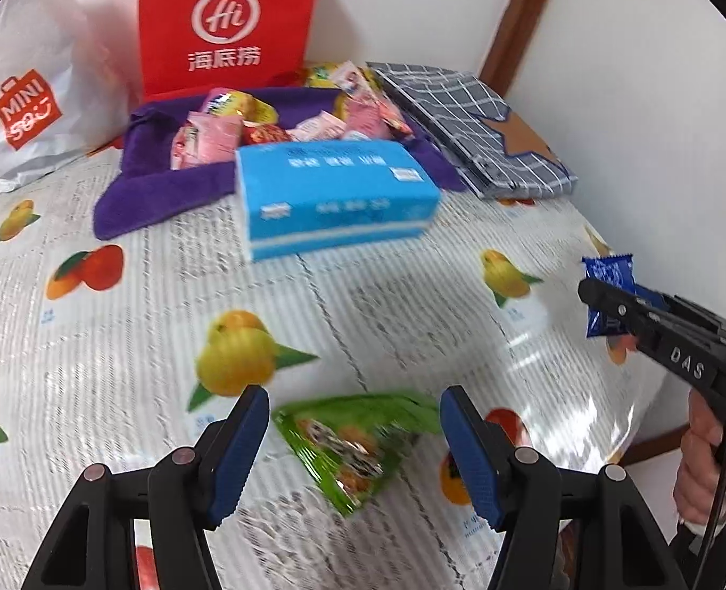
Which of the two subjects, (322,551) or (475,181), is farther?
(475,181)

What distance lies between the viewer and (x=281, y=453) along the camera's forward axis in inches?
6.41

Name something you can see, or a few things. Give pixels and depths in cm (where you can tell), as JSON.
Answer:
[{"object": "purple towel", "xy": [158, 188], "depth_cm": 22.8}, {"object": "red paper bag", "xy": [228, 12]}, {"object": "blue tissue pack", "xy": [334, 198], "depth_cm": 21.9}, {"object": "folded grey checked cloth", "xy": [472, 129], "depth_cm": 45.4}, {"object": "green snack packet", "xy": [355, 443], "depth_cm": 15.0}, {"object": "white Miniso bag", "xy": [31, 97]}]

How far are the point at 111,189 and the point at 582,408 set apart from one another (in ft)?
1.50

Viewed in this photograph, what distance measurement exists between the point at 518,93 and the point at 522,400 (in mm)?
693

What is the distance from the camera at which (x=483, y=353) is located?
0.23 m

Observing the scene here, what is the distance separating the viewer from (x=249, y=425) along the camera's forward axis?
9.0cm

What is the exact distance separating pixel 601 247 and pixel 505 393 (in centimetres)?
33.6

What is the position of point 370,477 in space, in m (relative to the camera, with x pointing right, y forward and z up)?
(0.005, 0.151, -0.095)

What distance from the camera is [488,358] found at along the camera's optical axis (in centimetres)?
23.1

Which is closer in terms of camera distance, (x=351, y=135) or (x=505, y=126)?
(x=351, y=135)

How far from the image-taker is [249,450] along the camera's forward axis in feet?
0.29

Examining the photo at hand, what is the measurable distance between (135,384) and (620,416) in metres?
0.41

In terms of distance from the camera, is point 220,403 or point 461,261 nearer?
point 220,403

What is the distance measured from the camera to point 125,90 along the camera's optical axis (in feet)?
0.95

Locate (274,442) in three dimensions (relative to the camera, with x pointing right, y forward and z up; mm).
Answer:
(-50, 166, -82)

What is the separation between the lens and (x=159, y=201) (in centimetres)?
23.2

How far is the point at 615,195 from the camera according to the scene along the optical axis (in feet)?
1.53
